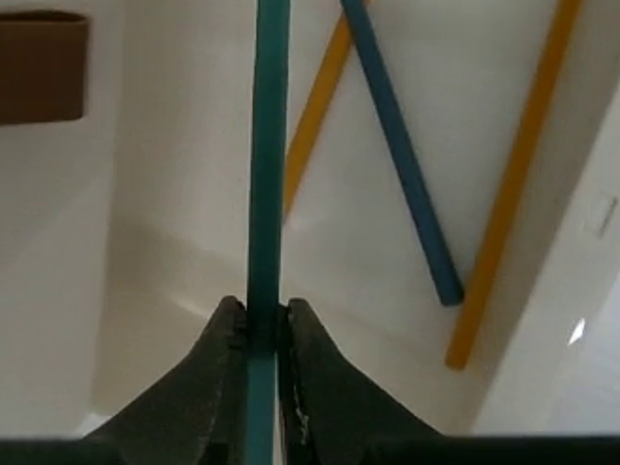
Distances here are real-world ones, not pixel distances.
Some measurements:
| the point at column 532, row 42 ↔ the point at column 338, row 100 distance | 6 centimeters |
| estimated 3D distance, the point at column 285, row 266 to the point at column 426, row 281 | 5 centimeters |
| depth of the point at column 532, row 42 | 21 centimeters |
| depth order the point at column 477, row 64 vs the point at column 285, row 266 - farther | The point at column 285, row 266 |
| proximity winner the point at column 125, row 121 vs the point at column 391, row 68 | The point at column 391, row 68 |
